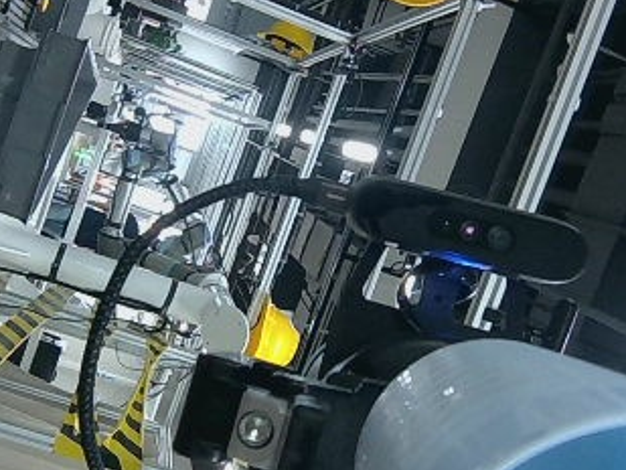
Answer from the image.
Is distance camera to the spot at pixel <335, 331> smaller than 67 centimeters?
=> yes
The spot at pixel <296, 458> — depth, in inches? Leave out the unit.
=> 9.3
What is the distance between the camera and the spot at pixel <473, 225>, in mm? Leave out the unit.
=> 332
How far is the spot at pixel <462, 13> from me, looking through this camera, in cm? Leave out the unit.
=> 199.7
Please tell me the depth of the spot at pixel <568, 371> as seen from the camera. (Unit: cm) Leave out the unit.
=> 16.3
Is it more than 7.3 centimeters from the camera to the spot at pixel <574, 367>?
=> yes
